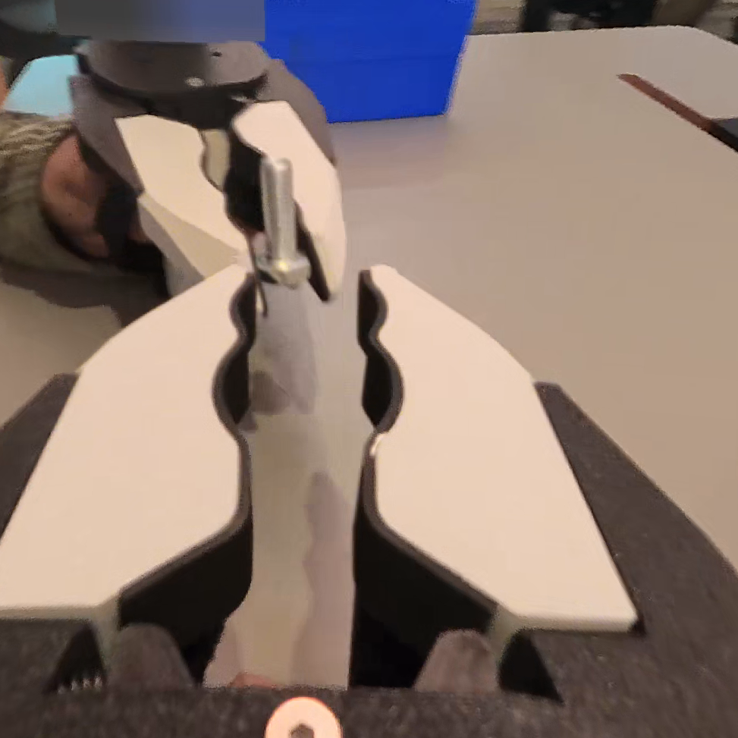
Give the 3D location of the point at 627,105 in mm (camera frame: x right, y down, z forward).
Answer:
(225, -236, 546)

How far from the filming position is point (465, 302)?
1.080ft

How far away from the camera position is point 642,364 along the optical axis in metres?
0.301

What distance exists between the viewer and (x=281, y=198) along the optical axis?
0.569 feet

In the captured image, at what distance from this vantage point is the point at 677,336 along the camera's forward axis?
318 mm

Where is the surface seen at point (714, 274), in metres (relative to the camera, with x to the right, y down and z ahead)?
(0.191, -0.056, 0.359)

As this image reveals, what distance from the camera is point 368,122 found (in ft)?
1.640

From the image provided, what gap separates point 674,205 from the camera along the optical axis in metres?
0.414

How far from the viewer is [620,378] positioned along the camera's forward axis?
0.966 ft

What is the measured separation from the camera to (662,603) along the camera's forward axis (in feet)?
0.230

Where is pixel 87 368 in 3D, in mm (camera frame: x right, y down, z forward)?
(-44, -1, 91)

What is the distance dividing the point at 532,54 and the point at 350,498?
0.590m

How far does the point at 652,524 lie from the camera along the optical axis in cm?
7.8
